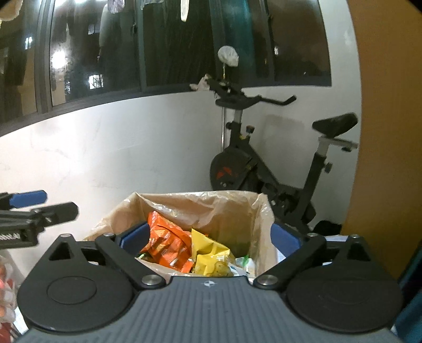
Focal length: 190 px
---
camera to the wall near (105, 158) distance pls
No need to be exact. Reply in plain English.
The wall near (105, 158) has a depth from the camera of 113 cm.
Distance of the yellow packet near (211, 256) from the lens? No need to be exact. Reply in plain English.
The estimated depth of the yellow packet near (211, 256) from the camera is 32 cm.
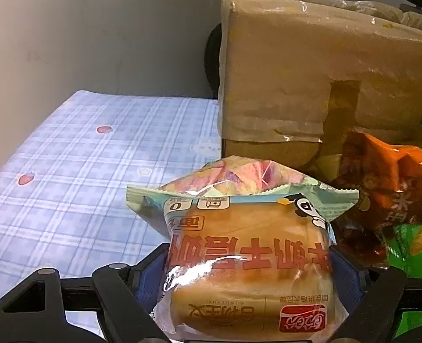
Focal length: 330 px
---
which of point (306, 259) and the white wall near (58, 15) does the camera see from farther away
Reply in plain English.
Seen from the camera, of point (306, 259) and the white wall near (58, 15) the further one is the white wall near (58, 15).
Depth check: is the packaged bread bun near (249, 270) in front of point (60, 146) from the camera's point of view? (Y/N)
Y.
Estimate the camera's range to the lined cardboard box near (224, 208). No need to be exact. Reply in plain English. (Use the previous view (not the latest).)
The image puts the lined cardboard box near (224, 208) at a depth of 39 cm.
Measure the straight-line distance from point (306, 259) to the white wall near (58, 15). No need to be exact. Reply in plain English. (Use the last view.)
The straight-line distance between point (306, 259) and the white wall near (58, 15) is 121 cm.
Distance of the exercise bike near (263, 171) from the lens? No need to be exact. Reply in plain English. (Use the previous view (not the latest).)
The range from the camera to the exercise bike near (263, 171) is 121 cm.
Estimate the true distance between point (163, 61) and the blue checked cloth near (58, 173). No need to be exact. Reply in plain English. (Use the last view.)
The distance from point (163, 61) to the blue checked cloth near (58, 173) is 117 cm.
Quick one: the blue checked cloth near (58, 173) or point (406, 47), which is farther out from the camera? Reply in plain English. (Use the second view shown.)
Between point (406, 47) and the blue checked cloth near (58, 173), the object deeper in the scene is the blue checked cloth near (58, 173).
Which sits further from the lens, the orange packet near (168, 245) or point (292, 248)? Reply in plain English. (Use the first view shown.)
Of point (292, 248) and the orange packet near (168, 245), the one with the larger depth is the orange packet near (168, 245).
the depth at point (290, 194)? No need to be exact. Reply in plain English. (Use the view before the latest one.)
The z-distance from the camera to point (290, 194) is 109 cm.
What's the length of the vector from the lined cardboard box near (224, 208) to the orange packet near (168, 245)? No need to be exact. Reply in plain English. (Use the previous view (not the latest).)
The vector from the lined cardboard box near (224, 208) to the orange packet near (168, 245) has a length of 13 cm.
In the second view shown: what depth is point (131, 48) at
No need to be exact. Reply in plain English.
The depth at point (131, 48) is 130 cm.
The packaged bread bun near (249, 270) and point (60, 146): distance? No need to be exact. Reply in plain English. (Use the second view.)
The Euclidean distance from the packaged bread bun near (249, 270) to point (60, 146) measures 45 cm.
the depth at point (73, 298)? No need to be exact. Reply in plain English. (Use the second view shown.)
The estimated depth of point (73, 298) from the camera is 9 cm.
